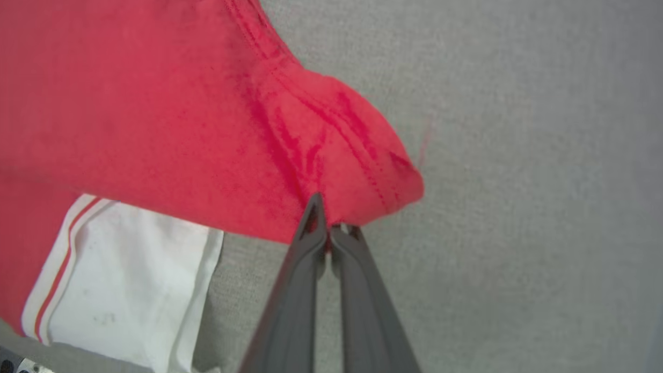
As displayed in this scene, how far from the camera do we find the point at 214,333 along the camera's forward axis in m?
0.160

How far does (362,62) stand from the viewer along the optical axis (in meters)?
0.173

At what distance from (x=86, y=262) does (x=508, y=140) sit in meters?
0.284

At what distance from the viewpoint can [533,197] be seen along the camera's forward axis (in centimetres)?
17.5

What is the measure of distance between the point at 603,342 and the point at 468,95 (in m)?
0.193

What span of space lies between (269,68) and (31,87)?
0.163 metres

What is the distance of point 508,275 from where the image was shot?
0.555 feet

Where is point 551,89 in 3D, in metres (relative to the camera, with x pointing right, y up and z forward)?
(0.157, 0.070, 0.184)

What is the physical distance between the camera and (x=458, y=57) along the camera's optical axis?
0.179 metres

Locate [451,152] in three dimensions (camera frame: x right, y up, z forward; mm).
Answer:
(78, 22, 172)

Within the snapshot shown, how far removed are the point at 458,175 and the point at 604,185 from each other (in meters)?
0.113

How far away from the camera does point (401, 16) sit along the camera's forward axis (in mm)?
180

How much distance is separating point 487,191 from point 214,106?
184 mm

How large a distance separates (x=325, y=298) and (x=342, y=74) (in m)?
0.143

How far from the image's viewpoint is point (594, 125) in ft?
0.608

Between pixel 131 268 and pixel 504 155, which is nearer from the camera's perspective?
pixel 131 268

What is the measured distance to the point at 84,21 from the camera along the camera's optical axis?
0.162 meters

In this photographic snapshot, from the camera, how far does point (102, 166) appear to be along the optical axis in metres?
0.155

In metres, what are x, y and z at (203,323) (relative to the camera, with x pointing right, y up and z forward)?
(-0.080, -0.086, 0.160)

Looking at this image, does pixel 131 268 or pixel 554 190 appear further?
pixel 554 190
